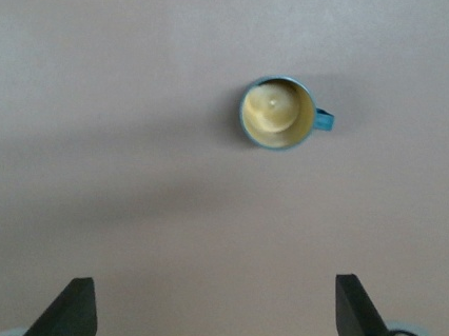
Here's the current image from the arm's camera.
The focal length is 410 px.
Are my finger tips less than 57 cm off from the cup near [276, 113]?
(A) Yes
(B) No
A
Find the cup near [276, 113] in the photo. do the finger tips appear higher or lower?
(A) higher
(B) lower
B
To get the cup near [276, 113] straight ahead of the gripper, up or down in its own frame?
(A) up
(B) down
A
